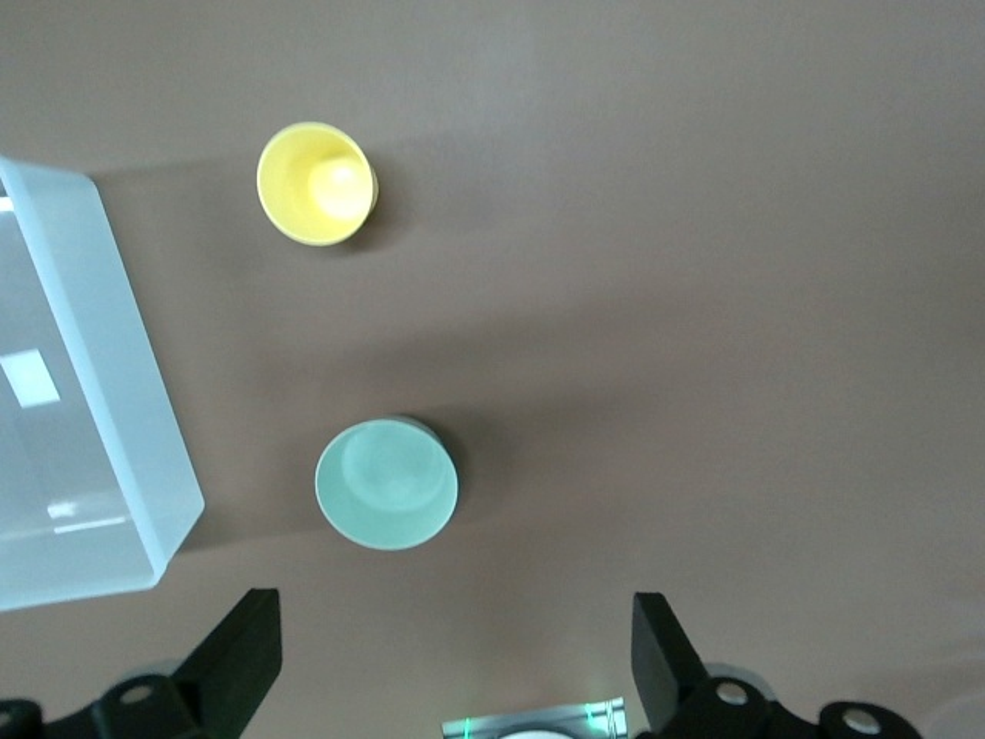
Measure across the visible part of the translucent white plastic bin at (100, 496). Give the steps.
True span ≈ 31.4 cm
Opposite edges: (101, 200), (101, 595)
Apparent span = 595 − 200 = 395 px
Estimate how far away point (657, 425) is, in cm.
53.7
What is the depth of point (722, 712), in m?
0.099
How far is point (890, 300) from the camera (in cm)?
50.6
